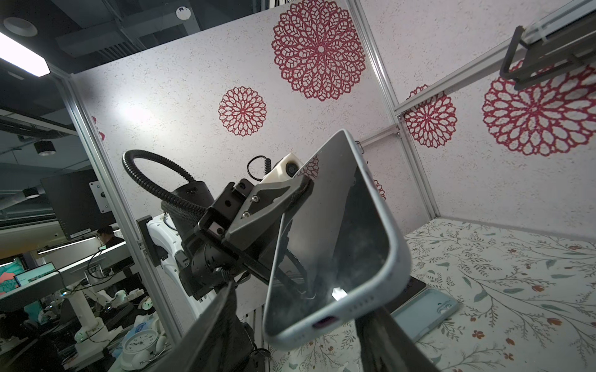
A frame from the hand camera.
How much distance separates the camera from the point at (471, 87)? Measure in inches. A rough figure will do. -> It's 22 in away.
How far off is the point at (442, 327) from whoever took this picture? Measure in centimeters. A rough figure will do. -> I'd estimate 39 cm.
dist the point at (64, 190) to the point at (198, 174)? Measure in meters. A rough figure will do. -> About 0.44 m apart.
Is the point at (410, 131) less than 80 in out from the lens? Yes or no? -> Yes
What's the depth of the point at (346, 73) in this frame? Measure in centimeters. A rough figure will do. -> It's 82 cm away.
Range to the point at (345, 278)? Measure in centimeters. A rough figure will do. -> I'd say 7 cm.
